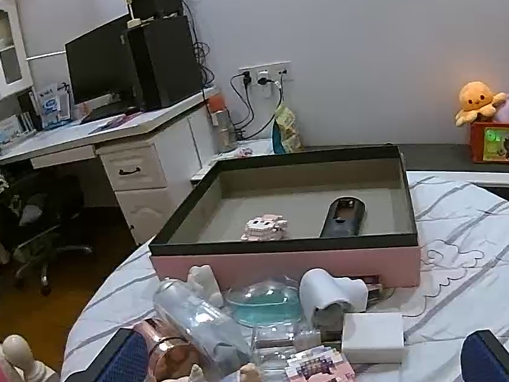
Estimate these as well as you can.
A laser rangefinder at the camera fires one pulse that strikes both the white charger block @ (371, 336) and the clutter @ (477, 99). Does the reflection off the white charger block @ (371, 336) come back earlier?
yes
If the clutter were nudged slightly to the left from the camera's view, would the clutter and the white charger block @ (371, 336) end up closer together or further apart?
closer together
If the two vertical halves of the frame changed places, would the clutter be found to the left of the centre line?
yes
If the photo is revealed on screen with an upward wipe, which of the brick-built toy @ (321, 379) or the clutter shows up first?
the brick-built toy
